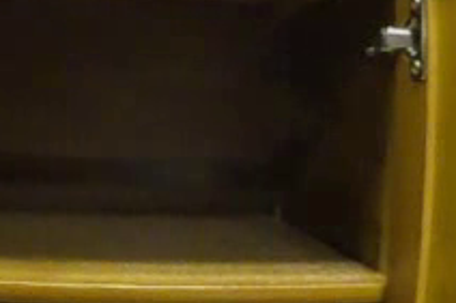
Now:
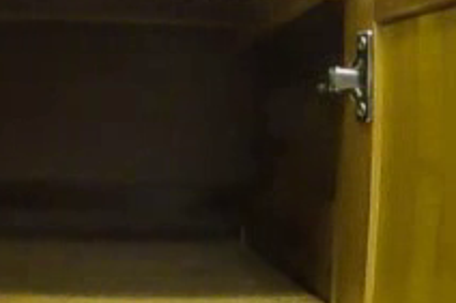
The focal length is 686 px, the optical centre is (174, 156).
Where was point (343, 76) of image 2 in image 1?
[395, 36]
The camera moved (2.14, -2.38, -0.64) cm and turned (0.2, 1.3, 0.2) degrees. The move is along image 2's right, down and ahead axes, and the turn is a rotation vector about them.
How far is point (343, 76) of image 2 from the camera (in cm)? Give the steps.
In image 1: (395, 36)
Lens distortion: too large to triangulate
Estimated depth ~ 38.2 cm
